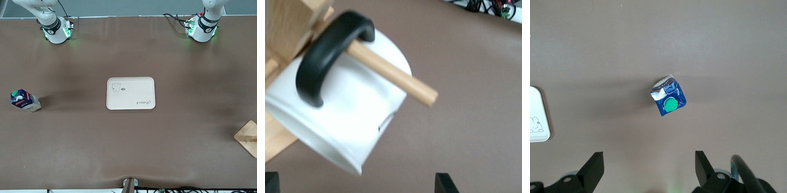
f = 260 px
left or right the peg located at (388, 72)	right
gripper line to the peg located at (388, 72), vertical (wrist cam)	up 7 cm
